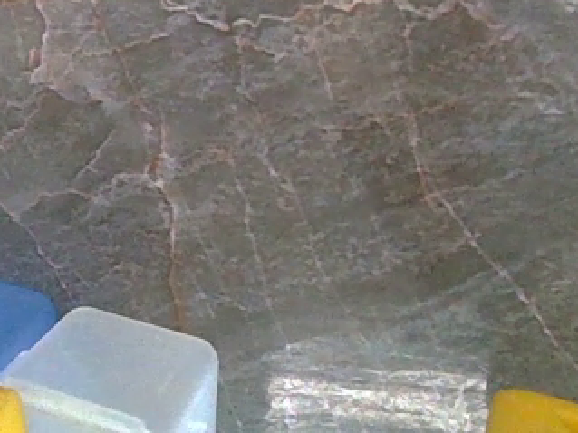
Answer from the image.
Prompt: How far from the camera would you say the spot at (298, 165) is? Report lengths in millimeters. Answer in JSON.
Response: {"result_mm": 99}

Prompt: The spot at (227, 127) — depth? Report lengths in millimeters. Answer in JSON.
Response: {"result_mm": 101}

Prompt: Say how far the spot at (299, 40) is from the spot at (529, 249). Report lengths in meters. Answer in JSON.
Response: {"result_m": 0.041}

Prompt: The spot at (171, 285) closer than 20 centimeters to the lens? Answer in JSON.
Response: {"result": true}

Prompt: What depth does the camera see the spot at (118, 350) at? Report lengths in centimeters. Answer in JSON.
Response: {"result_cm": 10.5}

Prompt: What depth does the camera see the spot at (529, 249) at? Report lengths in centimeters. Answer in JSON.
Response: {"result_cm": 9.4}

